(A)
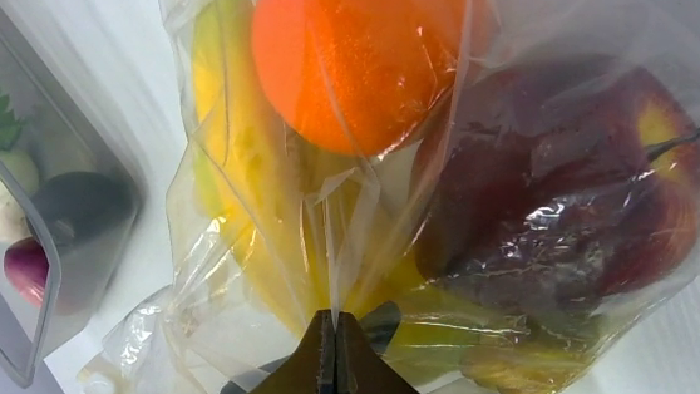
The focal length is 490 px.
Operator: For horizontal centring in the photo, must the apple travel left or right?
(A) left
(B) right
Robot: A
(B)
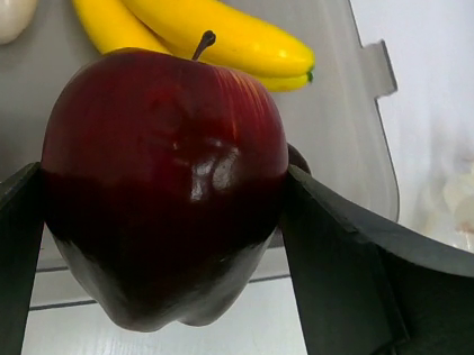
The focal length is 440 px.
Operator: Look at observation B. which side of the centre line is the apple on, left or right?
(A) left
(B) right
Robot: A
